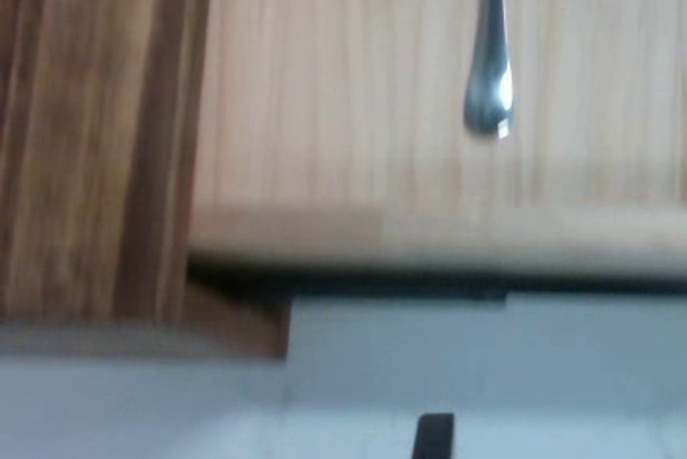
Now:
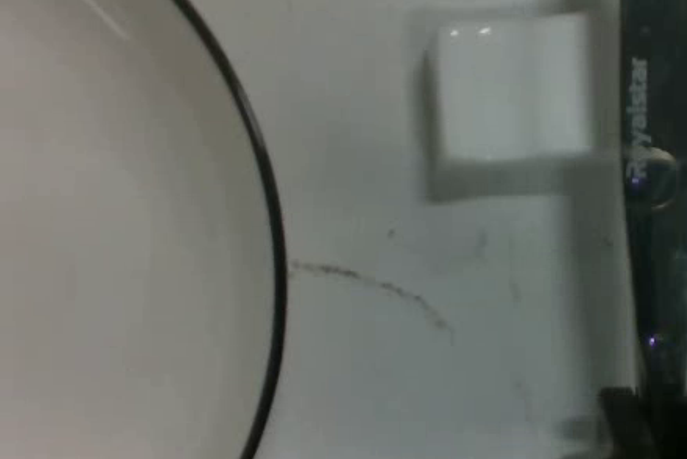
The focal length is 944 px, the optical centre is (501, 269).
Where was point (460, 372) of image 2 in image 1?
out of view
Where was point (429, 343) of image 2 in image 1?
out of view
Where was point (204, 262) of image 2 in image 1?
out of view
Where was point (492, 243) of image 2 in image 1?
out of view
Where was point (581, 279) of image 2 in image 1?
out of view
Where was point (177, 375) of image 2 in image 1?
out of view
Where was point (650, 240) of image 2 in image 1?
out of view
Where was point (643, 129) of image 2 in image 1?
out of view
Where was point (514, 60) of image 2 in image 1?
out of view
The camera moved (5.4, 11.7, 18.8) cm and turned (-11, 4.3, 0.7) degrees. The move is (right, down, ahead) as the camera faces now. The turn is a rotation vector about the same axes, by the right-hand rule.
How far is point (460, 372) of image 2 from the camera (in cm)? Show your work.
In image 1: out of view, so can't triangulate
Depth ≈ 21.2 cm
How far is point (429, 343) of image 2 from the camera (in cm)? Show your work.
In image 1: out of view, so can't triangulate
Depth ≈ 21.2 cm
